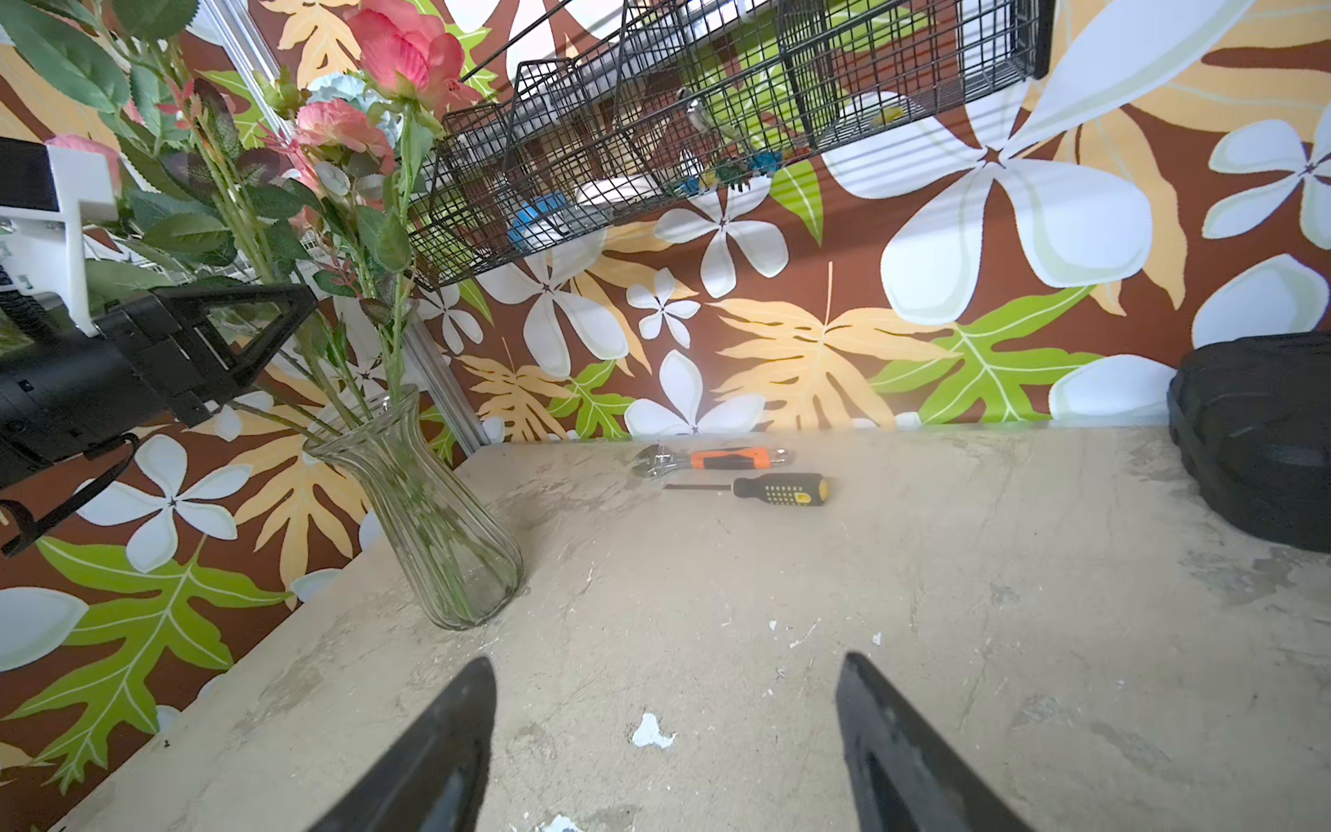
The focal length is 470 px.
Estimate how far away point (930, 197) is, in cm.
40.1
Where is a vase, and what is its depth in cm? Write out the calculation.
Location: (459, 556)
Edges: (364, 422), (489, 617)
Apparent size = √((489 - 364)² + (617 - 422)²) = 232 px
Actual size ≈ 21.4 cm
Depth = focal length × actual size / apparent size = 470 × 21.4 / 232 = 43.4 cm
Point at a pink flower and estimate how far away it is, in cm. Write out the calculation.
Location: (413, 56)
Edges: (366, 70), (456, 38)
Apparent size = √((456 - 366)² + (70 - 38)²) = 96 px
Actual size ≈ 6.6 cm
Depth = focal length × actual size / apparent size = 470 × 6.6 / 96 = 32.3 cm
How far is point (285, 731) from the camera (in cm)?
43.8
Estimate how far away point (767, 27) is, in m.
0.38
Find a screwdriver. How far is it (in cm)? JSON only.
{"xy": [783, 489], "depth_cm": 43.4}
